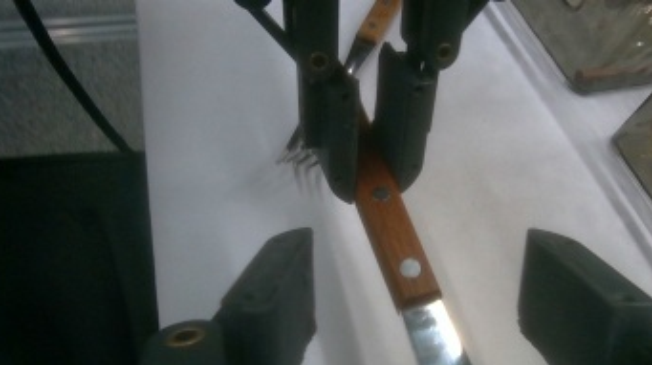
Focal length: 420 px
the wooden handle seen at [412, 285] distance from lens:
11.6 cm.
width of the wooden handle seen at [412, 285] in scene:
1.3 cm.
